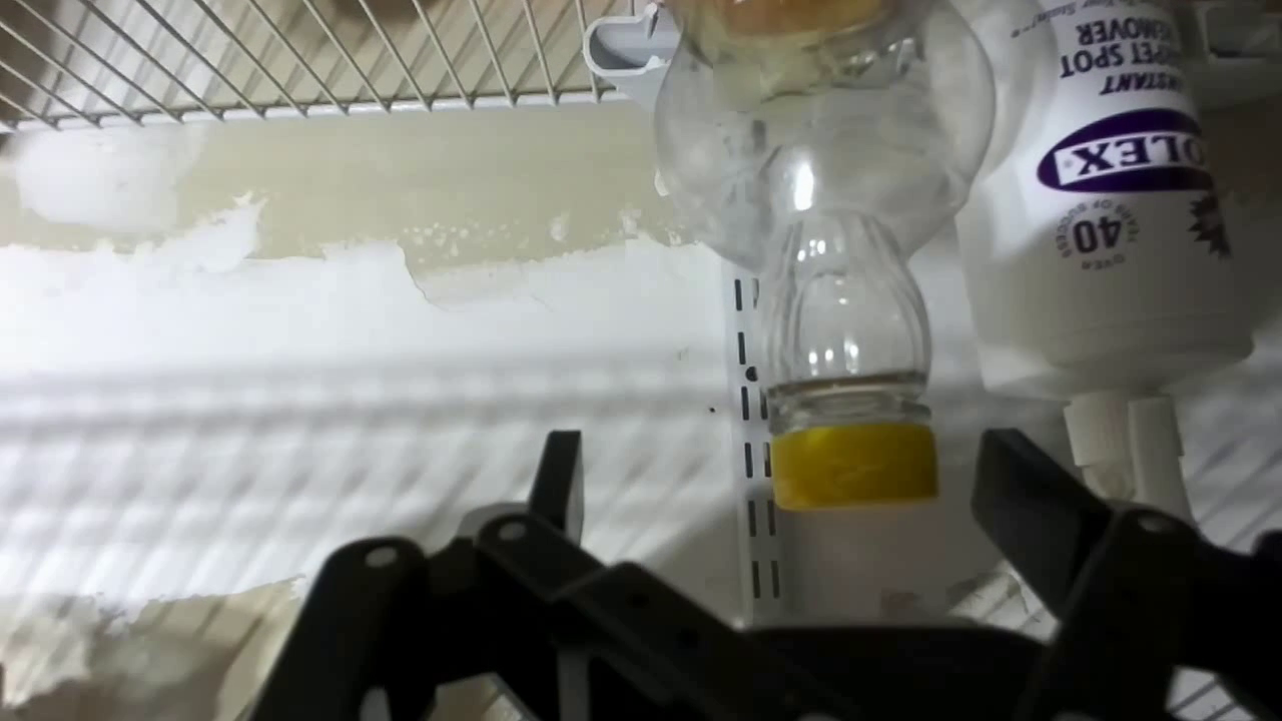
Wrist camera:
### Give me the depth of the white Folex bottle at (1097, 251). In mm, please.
I'd say 229 mm.

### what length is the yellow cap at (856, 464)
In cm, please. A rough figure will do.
My estimate is 3 cm.

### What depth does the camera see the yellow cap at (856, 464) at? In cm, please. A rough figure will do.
Around 15 cm.

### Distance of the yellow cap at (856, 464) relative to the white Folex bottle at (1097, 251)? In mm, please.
Around 139 mm.

